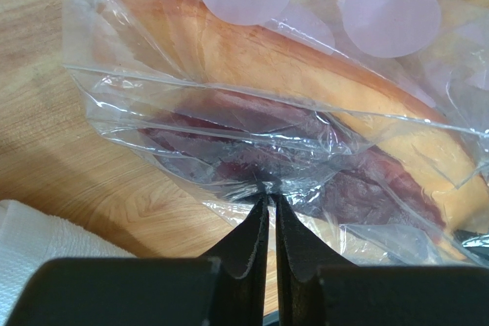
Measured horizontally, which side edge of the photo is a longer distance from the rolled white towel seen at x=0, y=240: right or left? Right.
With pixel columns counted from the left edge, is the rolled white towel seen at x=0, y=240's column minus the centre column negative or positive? Negative.
